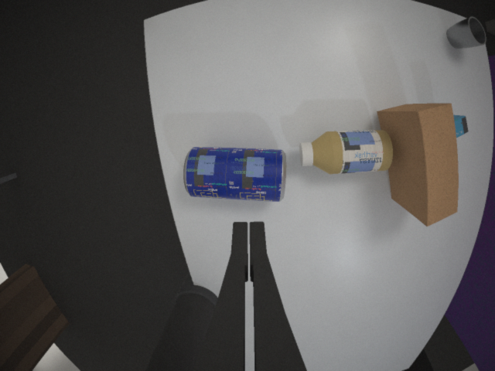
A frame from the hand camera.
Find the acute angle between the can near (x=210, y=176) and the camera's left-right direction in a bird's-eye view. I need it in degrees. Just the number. 1
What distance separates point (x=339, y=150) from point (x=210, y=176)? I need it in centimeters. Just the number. 15.3
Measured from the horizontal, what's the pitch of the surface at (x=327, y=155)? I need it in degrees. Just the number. 32
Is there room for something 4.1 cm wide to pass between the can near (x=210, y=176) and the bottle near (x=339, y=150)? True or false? false
